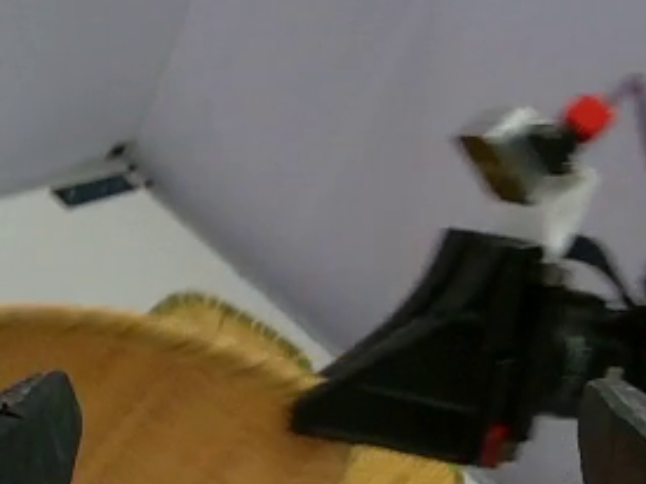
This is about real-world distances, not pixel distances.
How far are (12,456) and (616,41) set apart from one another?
2.510ft

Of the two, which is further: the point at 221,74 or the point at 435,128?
the point at 221,74

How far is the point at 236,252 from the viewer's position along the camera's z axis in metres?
1.091

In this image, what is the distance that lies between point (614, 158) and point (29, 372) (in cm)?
64.3

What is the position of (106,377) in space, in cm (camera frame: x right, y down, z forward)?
(-7.9, 5.0, 33.9)

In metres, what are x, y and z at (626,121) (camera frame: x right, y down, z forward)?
(0.268, -0.107, 0.812)

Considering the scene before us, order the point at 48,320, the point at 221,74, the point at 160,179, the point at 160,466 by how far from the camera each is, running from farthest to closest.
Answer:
1. the point at 160,179
2. the point at 221,74
3. the point at 160,466
4. the point at 48,320

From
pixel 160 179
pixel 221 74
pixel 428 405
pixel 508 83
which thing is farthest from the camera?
pixel 160 179

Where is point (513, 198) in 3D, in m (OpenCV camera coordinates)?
(0.087, -0.020, 0.420)

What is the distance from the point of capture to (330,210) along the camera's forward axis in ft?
3.303

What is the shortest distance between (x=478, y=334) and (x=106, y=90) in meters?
0.732

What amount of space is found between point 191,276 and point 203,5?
0.985 ft

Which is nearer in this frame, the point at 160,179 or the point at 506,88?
the point at 506,88

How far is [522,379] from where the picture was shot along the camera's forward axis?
1.294 feet

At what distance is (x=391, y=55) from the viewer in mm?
924

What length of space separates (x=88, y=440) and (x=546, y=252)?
8.20 inches

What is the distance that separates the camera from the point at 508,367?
0.394 metres

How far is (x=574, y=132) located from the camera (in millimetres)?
406

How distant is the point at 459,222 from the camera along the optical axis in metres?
0.924

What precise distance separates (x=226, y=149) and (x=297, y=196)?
105 millimetres

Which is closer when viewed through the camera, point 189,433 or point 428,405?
point 189,433

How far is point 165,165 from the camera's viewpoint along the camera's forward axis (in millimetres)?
1121

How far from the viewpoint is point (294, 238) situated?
3.411ft
